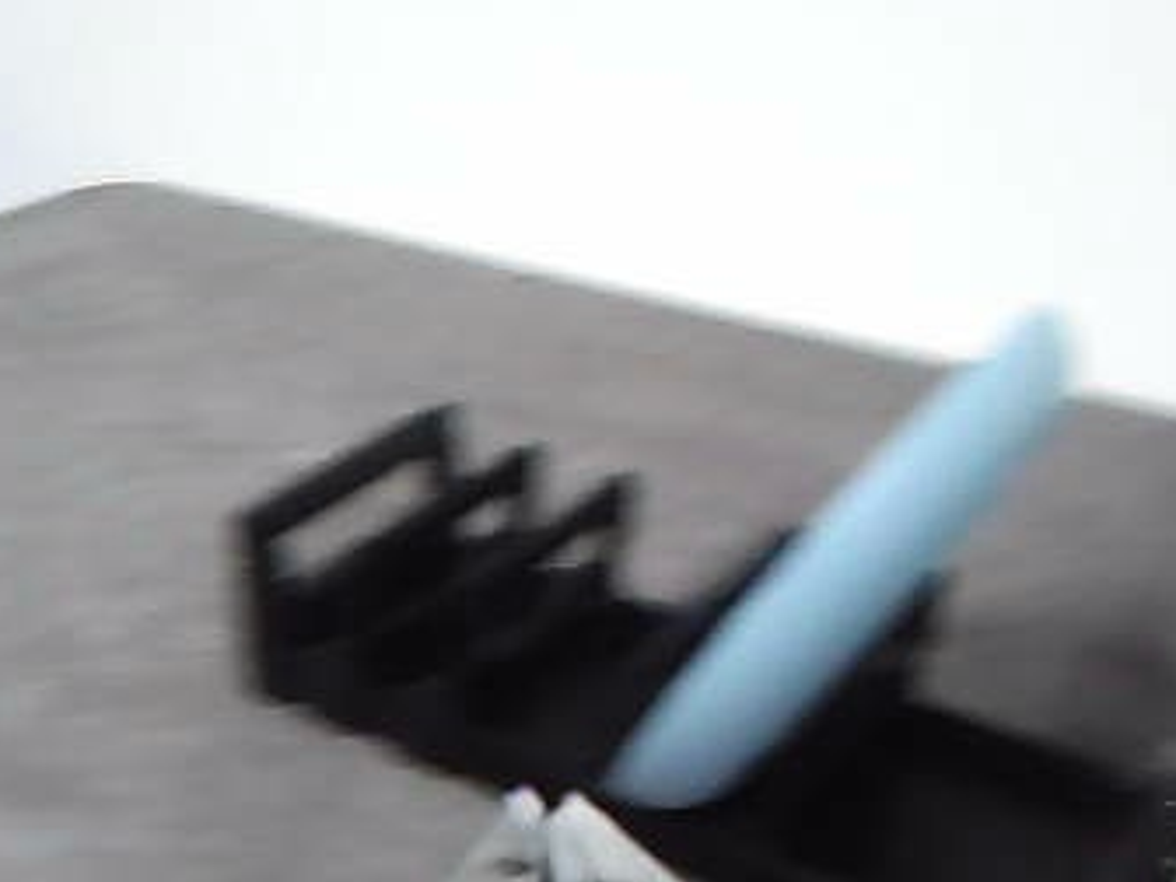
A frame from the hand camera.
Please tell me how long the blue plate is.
From one end to the other, the blue plate is roughly 18.6 centimeters.
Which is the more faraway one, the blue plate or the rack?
Comparing the blue plate with the rack, the object at greater depth is the rack.
